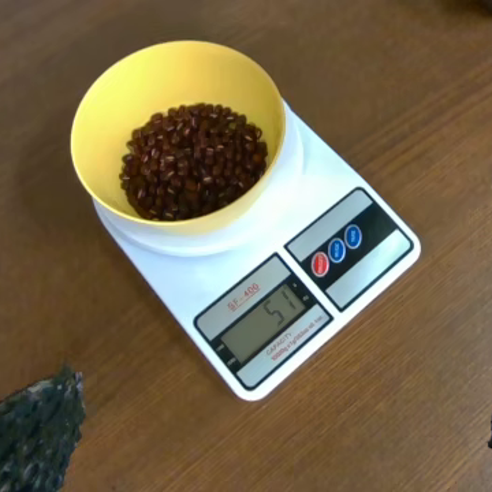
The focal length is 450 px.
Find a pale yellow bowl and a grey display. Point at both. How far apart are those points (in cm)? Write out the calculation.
Pale yellow bowl: pixel (182, 73), depth ≈ 28.1 cm
Grey display: pixel (280, 308), depth ≈ 27.6 cm
Offset across the image ≈ 16.1 cm
Depth offset = 28.1 - 27.6 = 0.5 cm
Distance = √(offset across the image² + depth offset²) = √(16.1² + 0.5²) = 16.1 cm
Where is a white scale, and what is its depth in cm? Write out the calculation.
Pixel: (264, 282)
Edge pixels: (170, 308), (348, 165)
Size in the image = √((348 - 170)² + (308 - 165)²) = 228 px
Actual size ≈ 15.1 cm
Depth = focal length · actual size / size in the image = 450 · 15.1 / 228 = 29.8 cm
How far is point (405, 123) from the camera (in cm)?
34.5
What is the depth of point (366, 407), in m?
0.272
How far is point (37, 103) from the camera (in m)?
0.359
